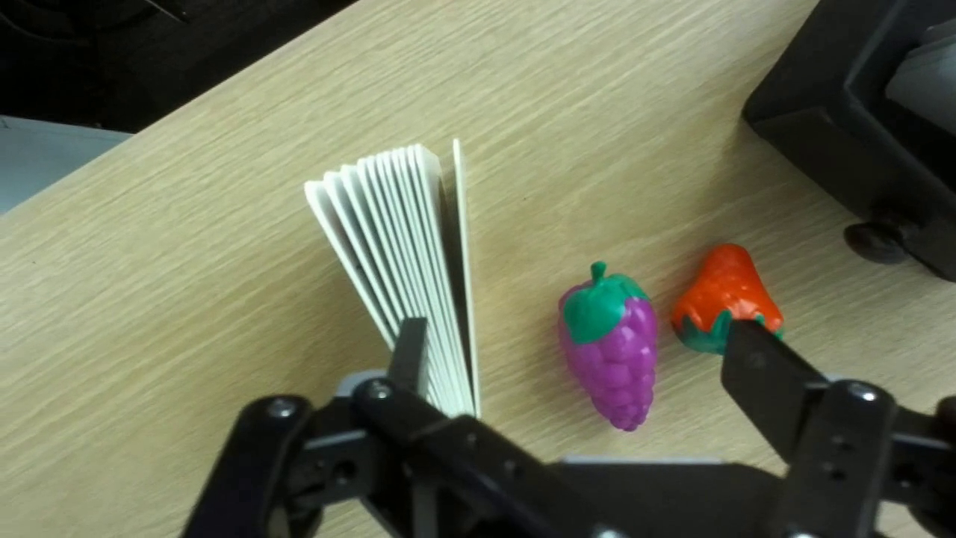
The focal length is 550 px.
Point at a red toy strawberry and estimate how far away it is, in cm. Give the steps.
Location: (724, 296)
Opposite edges: (673, 329), (761, 280)
Span in pixels = sqrt((761 - 673)**2 + (329 - 280)**2) = 101 px
Real span ~ 4.3 cm
Distance = focal length * real span / span in pixels = 550 * 4.3 / 101 = 23.4 cm
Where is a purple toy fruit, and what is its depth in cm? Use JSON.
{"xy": [609, 350], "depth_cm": 22.8}
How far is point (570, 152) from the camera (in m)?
0.26
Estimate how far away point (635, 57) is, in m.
0.25
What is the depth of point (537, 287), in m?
0.27
